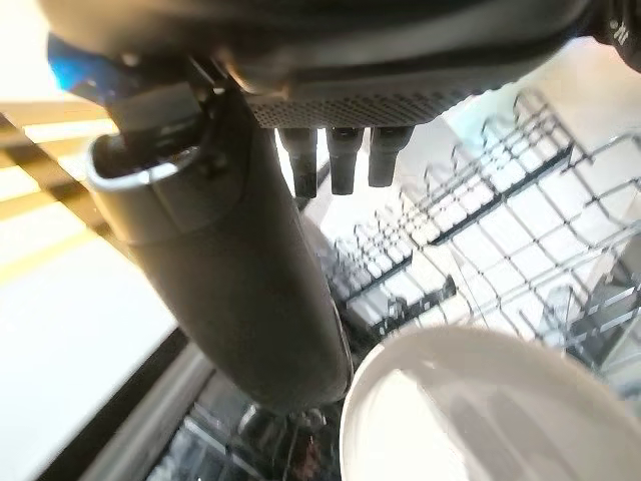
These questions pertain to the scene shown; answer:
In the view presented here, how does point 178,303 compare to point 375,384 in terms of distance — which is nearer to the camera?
point 178,303

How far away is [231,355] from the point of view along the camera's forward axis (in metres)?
0.082

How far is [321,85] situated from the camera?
6.2 cm

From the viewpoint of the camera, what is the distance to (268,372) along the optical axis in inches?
3.48

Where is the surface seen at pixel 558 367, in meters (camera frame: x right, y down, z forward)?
(0.132, 0.065, 0.168)

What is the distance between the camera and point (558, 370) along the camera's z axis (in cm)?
16.9

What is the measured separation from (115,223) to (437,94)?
7.2 cm

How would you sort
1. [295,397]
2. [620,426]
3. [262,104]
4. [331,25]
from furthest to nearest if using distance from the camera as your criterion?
[620,426] > [295,397] > [262,104] > [331,25]

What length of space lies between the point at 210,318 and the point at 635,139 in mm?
460

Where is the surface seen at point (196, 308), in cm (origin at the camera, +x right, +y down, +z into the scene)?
(-2.9, 1.4, 7.2)

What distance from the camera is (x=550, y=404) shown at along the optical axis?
0.579 ft

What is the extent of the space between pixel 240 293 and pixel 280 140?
0.072m

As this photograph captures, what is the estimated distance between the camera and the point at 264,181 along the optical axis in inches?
2.44

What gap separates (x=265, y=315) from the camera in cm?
7.6

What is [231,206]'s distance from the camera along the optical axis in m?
0.059

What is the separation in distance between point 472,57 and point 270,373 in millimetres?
88

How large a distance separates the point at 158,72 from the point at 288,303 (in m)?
0.054

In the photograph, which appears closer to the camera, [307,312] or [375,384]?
[307,312]

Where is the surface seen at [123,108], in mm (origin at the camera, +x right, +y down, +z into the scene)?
(-32, -23, 49)

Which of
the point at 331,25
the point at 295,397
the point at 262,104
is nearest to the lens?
the point at 331,25

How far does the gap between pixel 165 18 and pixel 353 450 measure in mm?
258

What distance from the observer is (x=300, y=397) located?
101mm

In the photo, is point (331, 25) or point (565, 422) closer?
point (331, 25)
